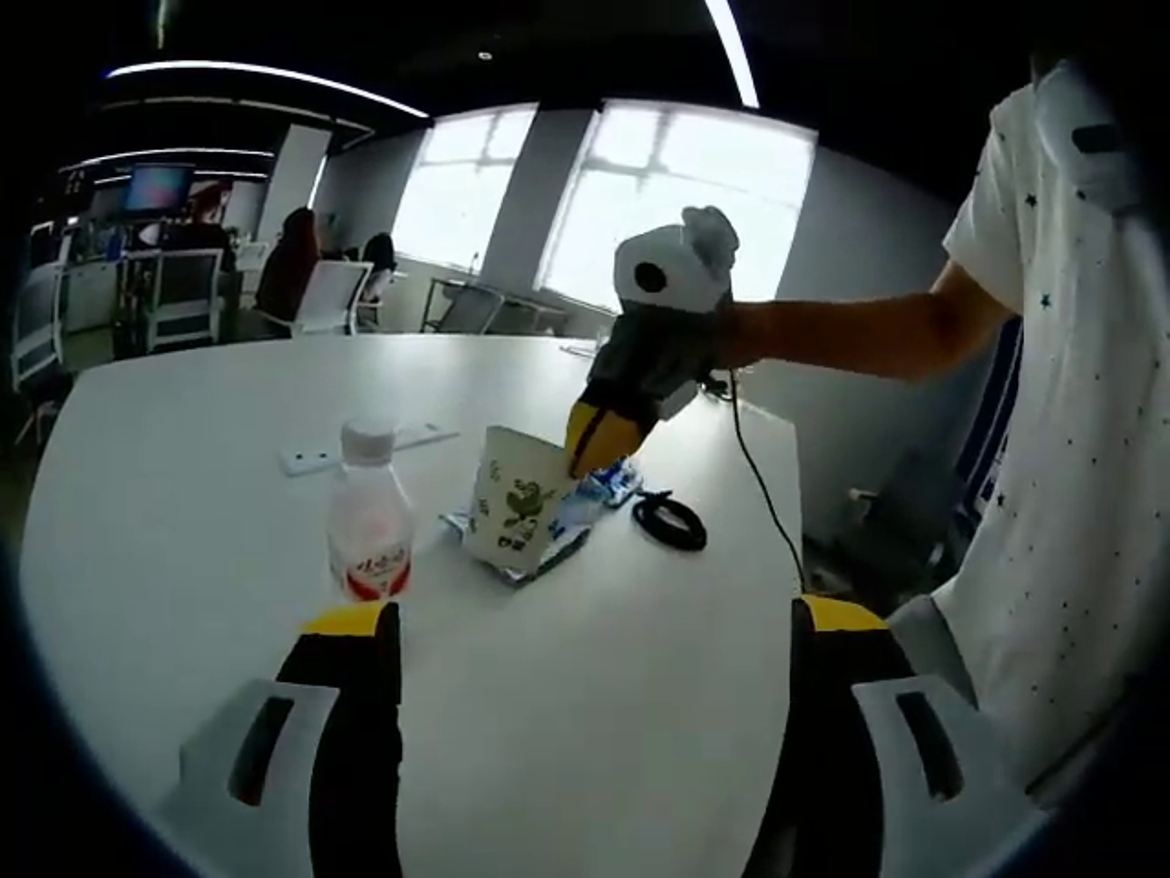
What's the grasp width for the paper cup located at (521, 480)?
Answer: 51 mm
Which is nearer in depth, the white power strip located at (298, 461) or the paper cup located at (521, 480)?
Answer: the paper cup
